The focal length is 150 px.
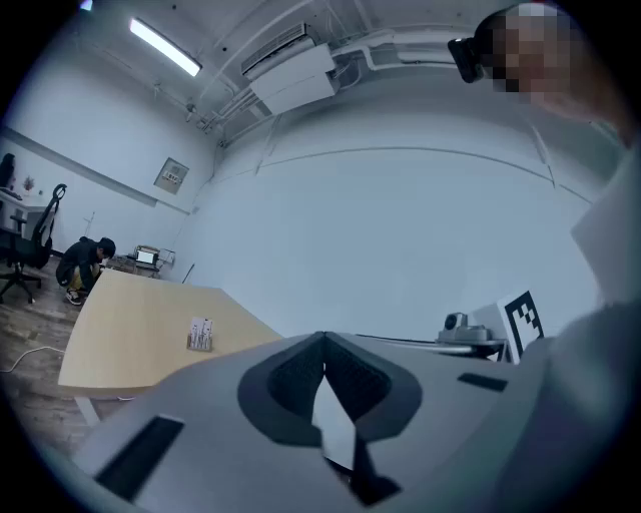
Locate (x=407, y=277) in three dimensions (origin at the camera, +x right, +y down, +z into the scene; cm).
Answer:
(42.7, 10.0, 69.0)

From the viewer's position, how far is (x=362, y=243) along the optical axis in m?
0.833

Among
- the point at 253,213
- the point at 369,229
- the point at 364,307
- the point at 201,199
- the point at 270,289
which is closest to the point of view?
the point at 364,307

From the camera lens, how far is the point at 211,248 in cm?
159.3

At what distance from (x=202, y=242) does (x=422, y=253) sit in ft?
7.862

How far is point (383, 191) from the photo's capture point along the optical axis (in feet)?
2.786

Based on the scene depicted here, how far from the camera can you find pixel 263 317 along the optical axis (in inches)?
39.55

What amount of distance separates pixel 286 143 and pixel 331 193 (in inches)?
44.24

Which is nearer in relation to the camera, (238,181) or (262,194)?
(262,194)

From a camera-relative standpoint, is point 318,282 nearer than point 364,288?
No

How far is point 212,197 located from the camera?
6.594 feet

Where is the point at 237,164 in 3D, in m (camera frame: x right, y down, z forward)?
(-1.250, -1.389, 1.909)

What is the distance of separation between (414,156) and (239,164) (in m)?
2.211

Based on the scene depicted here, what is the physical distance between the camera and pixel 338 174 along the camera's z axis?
102.7 centimetres

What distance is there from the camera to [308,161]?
3.938 ft

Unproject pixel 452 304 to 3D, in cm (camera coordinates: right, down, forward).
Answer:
(61.7, 22.2, 56.4)

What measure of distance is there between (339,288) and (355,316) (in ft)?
0.572

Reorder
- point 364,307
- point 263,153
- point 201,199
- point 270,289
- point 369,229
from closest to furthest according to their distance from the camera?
1. point 364,307
2. point 369,229
3. point 270,289
4. point 263,153
5. point 201,199

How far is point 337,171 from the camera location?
103.7 cm

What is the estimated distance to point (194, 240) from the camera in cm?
193.5

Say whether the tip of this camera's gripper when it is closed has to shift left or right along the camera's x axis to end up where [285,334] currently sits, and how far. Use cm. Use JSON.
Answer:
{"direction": "left", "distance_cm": 23.0}

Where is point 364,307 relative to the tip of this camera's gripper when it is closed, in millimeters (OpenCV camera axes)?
(214, 206, 634)

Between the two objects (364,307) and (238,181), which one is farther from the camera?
(238,181)

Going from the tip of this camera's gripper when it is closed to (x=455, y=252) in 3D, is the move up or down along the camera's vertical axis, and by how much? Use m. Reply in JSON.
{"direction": "up", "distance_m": 0.073}

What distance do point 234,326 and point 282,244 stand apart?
0.628m

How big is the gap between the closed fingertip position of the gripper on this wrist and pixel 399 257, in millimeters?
737

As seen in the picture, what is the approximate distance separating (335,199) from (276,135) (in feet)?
5.230
